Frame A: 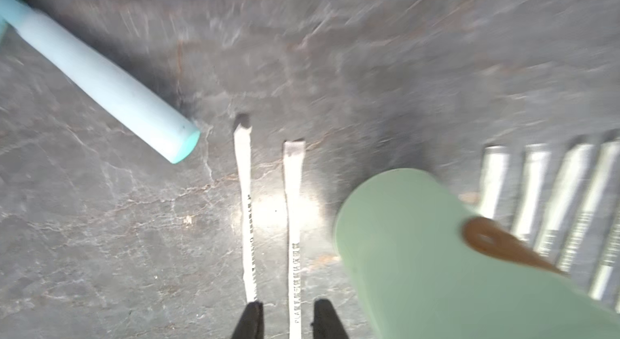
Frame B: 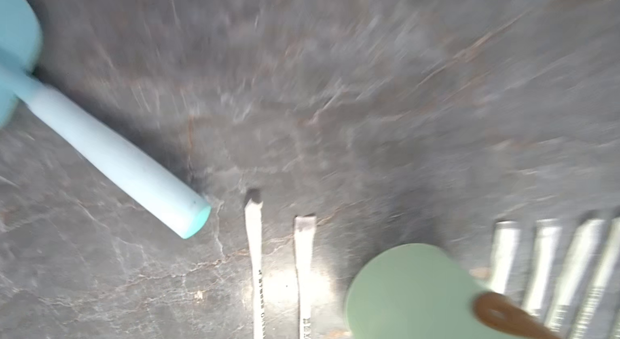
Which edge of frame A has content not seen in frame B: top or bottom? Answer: Bottom.
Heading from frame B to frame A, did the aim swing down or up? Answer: Down.
